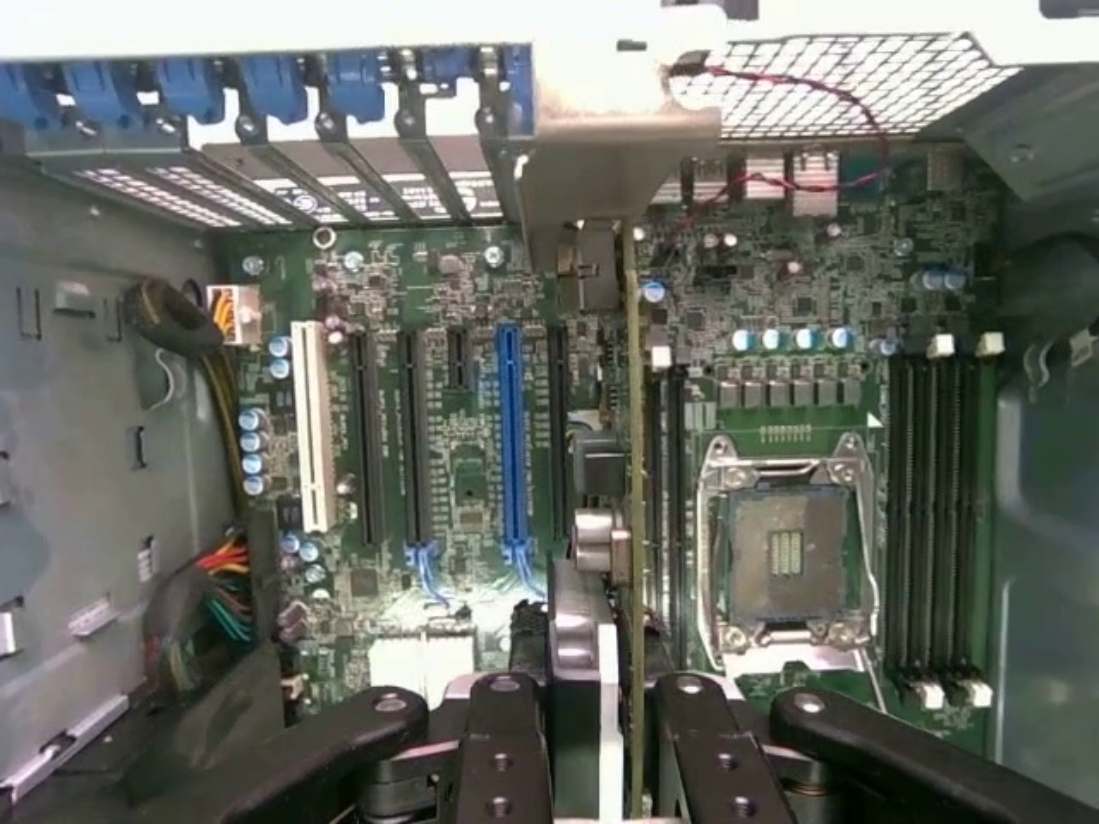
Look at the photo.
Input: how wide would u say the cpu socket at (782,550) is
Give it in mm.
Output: 73
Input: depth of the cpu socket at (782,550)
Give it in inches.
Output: 11.4
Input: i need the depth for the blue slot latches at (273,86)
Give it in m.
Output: 0.157
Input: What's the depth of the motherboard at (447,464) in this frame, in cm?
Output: 28.7
